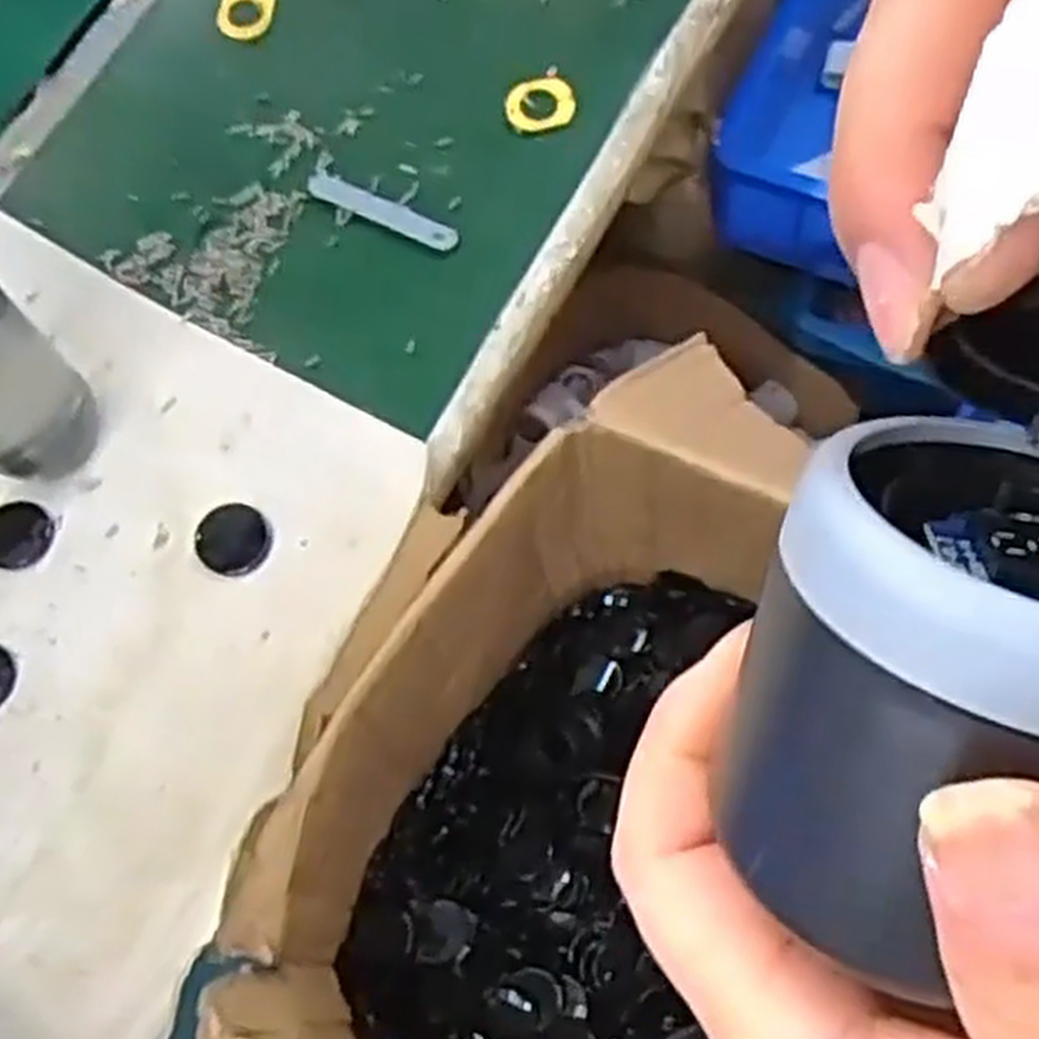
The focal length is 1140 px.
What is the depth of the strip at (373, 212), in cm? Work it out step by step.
Endpoints: (307, 182), (458, 244)
Physical span ≈ 9.3 cm
Span in the image = √((458 - 307)² + (244 - 182)²) = 163 px
Distance = focal length × physical span / span in the image = 1140 × 9.3 / 163 = 65.0 cm
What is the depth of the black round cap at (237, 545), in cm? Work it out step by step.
Endpoints: (193, 540), (272, 540)
Physical span ≈ 4.1 cm
Span in the image = 272 - 193 = 79 px
Distance = focal length × physical span / span in the image = 1140 × 4.1 / 79 = 59.2 cm
